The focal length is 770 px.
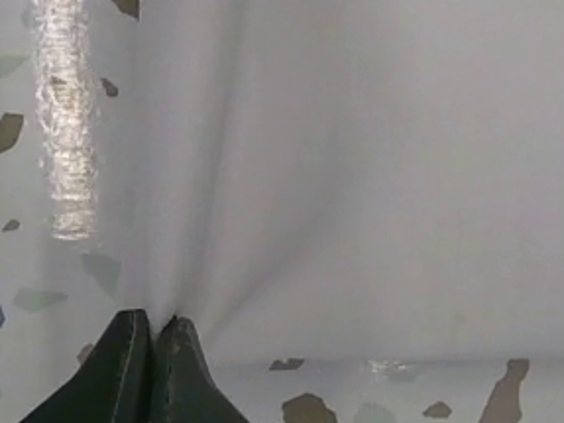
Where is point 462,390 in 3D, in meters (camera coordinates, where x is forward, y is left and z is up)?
(0.243, -0.055, -0.055)

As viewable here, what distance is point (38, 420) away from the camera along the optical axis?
3.58 inches

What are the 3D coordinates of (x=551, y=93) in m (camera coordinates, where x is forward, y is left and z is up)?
(0.231, -0.077, 0.034)

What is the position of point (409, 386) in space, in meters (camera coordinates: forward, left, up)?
(0.240, -0.038, -0.053)

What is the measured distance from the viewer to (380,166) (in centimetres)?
22.0

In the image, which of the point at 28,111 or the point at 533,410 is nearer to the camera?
the point at 28,111

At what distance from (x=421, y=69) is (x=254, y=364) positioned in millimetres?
98

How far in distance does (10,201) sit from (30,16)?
5.5 centimetres

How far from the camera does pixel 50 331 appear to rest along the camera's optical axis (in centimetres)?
22.0

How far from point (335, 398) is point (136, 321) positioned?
0.378 ft

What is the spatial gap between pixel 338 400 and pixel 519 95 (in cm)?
10.4

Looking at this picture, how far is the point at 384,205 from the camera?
0.222 meters

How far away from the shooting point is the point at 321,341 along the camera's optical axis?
22.5 cm

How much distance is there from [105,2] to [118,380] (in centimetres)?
14.9

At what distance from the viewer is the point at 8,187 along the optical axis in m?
0.218

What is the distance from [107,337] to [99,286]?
101mm

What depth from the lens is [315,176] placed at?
211 millimetres

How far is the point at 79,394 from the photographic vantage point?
99 mm

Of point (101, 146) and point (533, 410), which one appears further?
point (533, 410)

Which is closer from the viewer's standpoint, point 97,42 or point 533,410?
point 97,42

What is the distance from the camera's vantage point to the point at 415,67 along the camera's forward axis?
22.1cm
